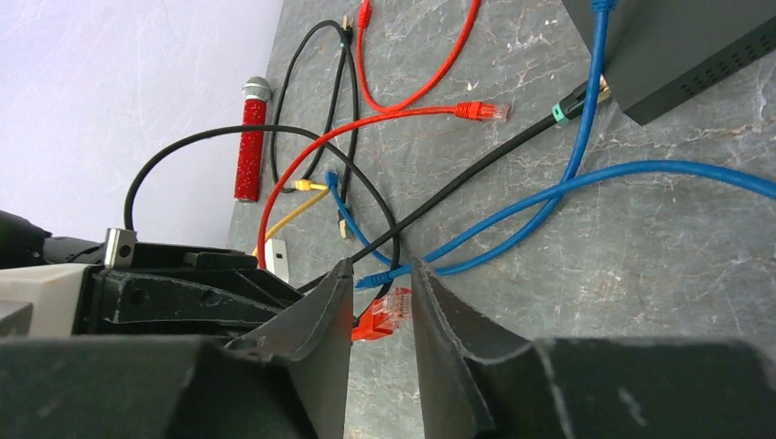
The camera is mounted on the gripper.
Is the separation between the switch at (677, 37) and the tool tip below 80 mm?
no
